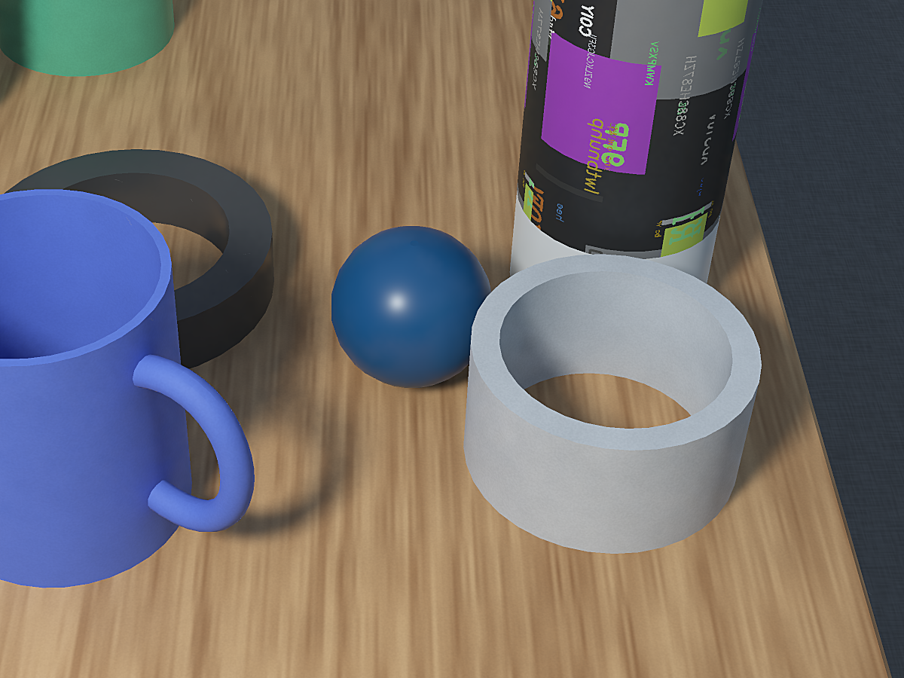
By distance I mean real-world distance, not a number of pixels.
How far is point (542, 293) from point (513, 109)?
181 mm

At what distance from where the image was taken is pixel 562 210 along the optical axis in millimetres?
564

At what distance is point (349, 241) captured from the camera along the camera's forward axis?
633 millimetres

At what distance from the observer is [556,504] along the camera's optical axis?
509 mm

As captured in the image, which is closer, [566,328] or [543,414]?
[543,414]

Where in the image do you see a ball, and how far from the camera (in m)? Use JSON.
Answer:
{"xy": [408, 306], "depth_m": 0.533}

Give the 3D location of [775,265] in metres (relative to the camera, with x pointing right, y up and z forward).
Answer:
(0.327, 0.074, 1.619)

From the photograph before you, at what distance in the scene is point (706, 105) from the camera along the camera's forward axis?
53.1cm

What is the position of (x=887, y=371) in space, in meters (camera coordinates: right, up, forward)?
(0.410, -0.031, 1.508)

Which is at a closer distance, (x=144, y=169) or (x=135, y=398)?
(x=135, y=398)

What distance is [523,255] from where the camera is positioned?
59.6 centimetres

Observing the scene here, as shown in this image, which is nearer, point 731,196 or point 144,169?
point 144,169

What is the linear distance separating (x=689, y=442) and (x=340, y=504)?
0.388ft

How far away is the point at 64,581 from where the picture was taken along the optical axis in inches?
19.57

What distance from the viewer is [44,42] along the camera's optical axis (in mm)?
700

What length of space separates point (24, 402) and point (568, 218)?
20.8 centimetres

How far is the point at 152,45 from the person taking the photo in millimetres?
722
